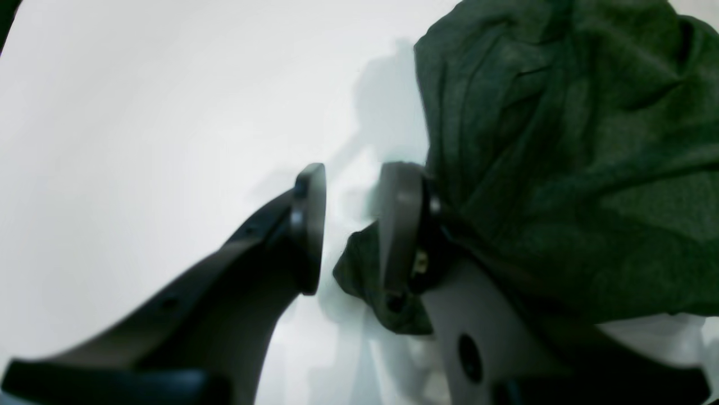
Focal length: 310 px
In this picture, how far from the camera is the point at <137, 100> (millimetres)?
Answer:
It's about 185 mm away.
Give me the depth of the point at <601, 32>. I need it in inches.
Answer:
It's 5.3 in away.
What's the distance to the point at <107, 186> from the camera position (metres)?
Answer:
I'd estimate 0.177 m.
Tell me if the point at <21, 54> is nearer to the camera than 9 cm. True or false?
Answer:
False.
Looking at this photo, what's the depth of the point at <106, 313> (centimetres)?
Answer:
16.7 cm from the camera.
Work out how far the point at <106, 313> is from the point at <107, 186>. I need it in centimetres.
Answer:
About 7.2 cm, straight-line.
